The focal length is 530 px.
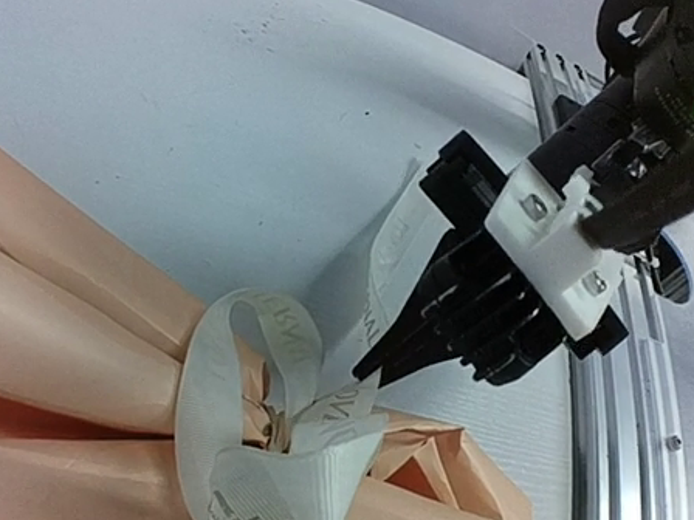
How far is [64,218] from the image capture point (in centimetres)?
17.1

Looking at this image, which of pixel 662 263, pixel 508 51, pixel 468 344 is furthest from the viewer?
pixel 508 51

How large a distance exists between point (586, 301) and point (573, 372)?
0.773 ft

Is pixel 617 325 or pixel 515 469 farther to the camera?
pixel 515 469

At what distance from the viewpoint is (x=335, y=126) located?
38.7cm

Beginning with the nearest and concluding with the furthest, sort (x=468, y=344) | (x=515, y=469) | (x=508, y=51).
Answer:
(x=468, y=344), (x=515, y=469), (x=508, y=51)

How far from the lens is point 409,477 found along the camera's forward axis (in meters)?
0.202

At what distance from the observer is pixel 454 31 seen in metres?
0.576

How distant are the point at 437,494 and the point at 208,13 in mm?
424

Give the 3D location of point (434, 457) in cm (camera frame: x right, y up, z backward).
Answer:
(3.7, -8.1, -20.4)

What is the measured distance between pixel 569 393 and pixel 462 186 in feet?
0.646

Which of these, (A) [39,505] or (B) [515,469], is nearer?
(A) [39,505]

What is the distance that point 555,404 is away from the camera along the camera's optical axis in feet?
1.006

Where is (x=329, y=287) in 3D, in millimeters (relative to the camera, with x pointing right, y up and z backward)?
(-10, -15, -299)

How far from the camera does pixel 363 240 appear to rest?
32.9 centimetres

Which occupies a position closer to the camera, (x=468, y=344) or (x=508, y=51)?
(x=468, y=344)

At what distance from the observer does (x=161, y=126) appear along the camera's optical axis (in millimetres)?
328

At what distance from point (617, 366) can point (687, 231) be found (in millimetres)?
255

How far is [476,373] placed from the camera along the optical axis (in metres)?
0.124

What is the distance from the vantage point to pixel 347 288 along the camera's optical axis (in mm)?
302

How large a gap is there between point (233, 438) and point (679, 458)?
31.2cm

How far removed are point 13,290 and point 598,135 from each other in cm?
21.3

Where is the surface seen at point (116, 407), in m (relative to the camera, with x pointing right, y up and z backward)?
(-0.070, -0.045, -0.147)
